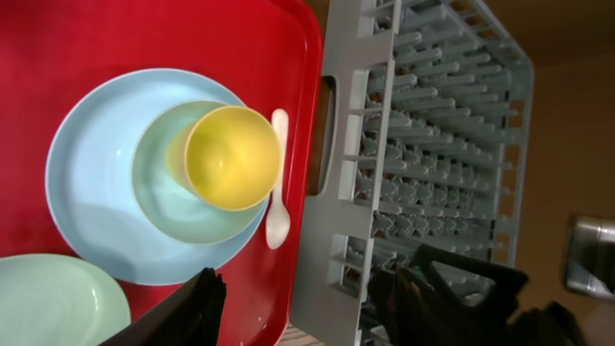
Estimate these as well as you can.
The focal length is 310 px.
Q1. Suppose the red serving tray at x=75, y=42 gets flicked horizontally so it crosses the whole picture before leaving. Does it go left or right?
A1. Right.

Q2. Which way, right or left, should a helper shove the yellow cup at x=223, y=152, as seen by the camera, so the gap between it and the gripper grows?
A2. Left.

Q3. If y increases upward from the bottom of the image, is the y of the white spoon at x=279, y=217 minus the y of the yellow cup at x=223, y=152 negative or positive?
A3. Negative.

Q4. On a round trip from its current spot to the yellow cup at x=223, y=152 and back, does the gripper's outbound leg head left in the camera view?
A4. Yes.

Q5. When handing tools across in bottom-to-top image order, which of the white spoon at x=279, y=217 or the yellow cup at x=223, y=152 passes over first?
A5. The white spoon.

